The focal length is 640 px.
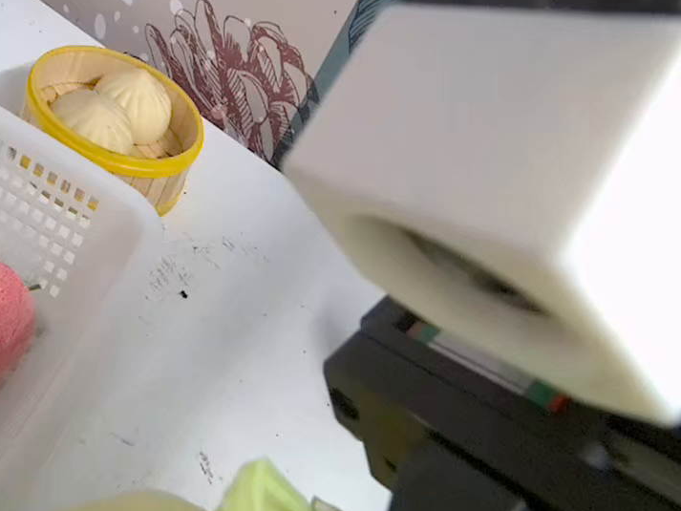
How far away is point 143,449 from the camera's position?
40.4 centimetres

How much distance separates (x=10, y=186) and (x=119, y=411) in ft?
0.518

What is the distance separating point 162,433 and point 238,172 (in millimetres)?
320

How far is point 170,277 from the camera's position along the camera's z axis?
0.520 meters

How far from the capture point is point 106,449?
1.277 ft

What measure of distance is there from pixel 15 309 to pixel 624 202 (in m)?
0.358

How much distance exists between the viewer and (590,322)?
0.056 meters

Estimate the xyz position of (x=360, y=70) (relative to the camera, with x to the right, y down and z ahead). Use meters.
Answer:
(0.002, -0.017, 0.066)

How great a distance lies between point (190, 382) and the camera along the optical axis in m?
0.462

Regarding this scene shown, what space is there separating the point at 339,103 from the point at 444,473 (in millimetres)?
71

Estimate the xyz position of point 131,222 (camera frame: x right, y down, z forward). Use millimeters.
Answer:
(-132, -20, 387)

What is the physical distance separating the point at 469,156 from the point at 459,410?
7.5cm

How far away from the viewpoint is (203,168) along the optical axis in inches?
25.56

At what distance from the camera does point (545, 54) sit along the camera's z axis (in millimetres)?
56

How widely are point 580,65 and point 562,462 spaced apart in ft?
0.249

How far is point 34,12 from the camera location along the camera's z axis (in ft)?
2.239

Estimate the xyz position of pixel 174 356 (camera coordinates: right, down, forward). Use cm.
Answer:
(-12.4, 7.0, 46.7)

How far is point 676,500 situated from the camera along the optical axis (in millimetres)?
114
